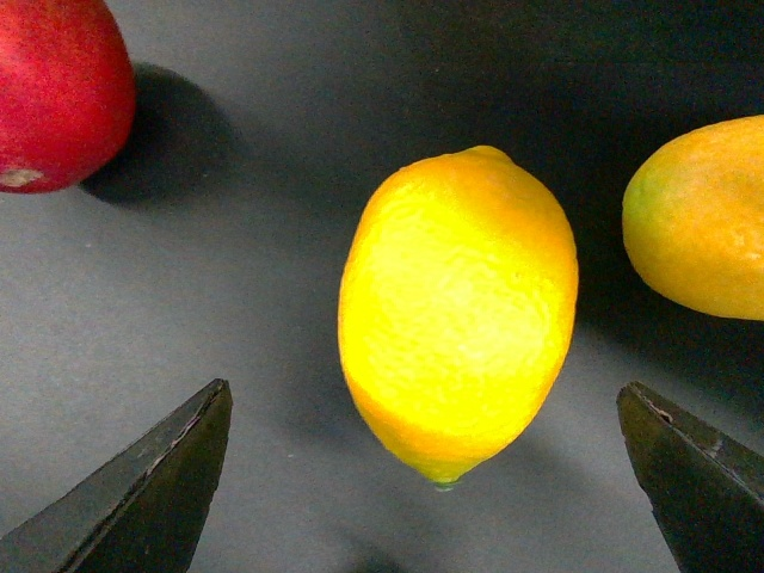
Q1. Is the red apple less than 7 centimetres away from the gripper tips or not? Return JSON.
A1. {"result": false}

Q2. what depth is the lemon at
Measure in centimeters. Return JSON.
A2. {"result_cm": 10.2}

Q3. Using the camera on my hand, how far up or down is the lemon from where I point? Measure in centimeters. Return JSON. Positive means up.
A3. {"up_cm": 1.5}

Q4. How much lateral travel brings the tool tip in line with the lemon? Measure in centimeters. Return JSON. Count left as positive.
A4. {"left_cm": -0.9}

